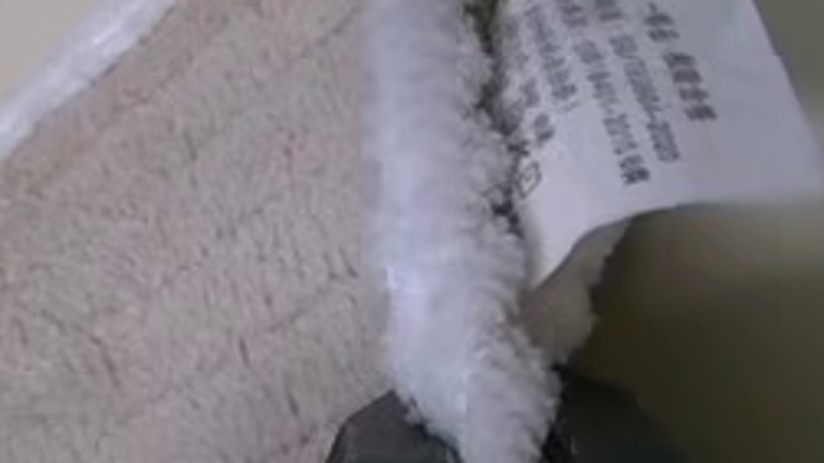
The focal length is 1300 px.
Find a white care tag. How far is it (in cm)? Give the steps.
Location: (648, 83)
Edge pixels: (511, 138), (774, 44)
Size in the image = sqrt((774 - 511)^2 + (138 - 44)^2) = 279 px
Real size ≈ 1.9 cm
Distance = focal length * real size / size in the image = 1300 * 1.9 / 279 = 8.9 cm
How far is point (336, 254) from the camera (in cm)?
10.4
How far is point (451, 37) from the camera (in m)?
0.093
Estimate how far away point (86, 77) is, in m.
0.131
